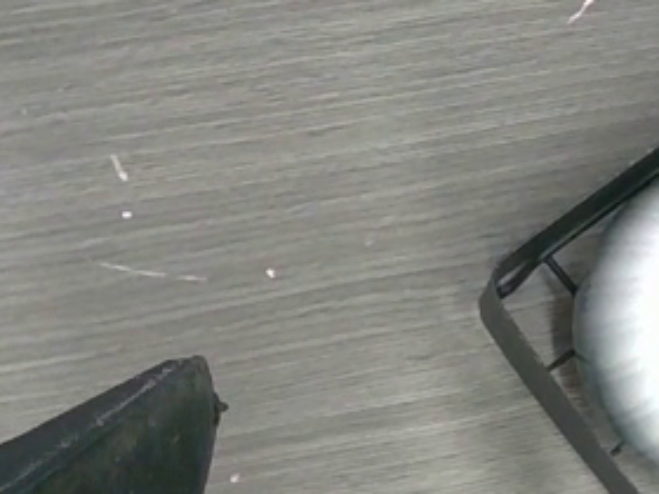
Q1. is the camera less than 50 cm away from point (549, 382)
A1. Yes

Q2. Is point (278, 398) less than 20 cm out from the lens?
A2. No

Q3. depth of point (596, 419)
No need to be exact. Use a full sentence.
A3. From the lens, point (596, 419) is about 35 cm away.

Q4. Say how far point (596, 419) is from point (337, 335). No need to be exact. Use a full sentence.
A4. A straight line from point (596, 419) to point (337, 335) would be 10 cm long.

Q5. What's the depth to point (337, 335)? No need to be exact. Use a full sentence.
A5. Relative to the camera, point (337, 335) sits at a depth of 37 cm.

Q6. Camera-to-point (85, 354) range? No need to be exact. Use a full sentence.
A6. From where the picture was taken, point (85, 354) is about 38 cm away.

Q7. Find out if point (215, 208) is farther than 90 cm from the camera
A7. No

